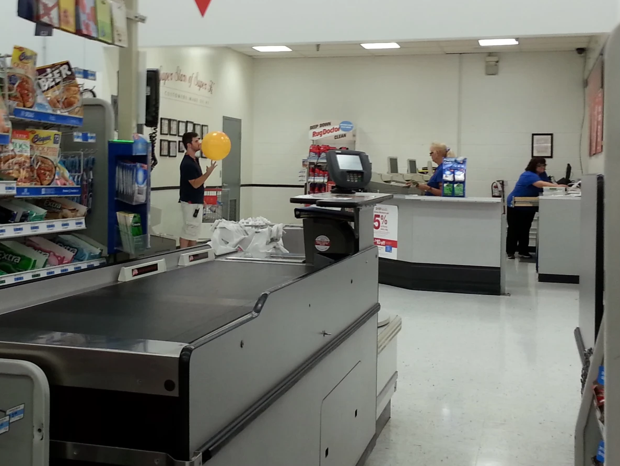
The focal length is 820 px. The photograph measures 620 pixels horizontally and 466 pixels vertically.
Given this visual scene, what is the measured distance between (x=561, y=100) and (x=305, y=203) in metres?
10.3

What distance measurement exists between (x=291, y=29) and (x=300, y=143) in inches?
258

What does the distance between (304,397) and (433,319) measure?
4.85 m

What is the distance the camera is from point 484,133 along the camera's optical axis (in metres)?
13.4

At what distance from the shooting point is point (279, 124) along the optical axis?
1438cm

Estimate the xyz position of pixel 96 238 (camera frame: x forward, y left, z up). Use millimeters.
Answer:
(3593, 953, -27)

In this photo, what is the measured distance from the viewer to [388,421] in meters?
4.78

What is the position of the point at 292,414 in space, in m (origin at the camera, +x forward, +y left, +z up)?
(2.75, 0.06, -0.59)

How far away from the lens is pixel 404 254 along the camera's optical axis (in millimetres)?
9322

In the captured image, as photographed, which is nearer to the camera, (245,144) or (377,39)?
(377,39)

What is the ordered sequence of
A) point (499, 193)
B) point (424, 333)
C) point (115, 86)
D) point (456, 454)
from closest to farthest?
point (456, 454) → point (424, 333) → point (115, 86) → point (499, 193)

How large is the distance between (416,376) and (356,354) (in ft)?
6.66

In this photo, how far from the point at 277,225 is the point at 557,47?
9273 mm

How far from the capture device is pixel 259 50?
1348 cm

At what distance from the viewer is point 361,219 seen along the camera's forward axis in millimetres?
3882

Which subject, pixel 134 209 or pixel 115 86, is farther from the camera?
pixel 115 86

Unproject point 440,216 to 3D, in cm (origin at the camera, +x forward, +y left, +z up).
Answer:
(911, -140, 19)

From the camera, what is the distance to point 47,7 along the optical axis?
2878 mm

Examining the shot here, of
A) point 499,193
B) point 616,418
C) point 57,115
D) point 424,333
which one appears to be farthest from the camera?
point 499,193

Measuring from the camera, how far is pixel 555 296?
906 centimetres

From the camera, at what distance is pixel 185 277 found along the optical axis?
3295 millimetres

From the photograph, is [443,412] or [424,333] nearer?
[443,412]

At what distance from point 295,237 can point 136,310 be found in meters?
2.27
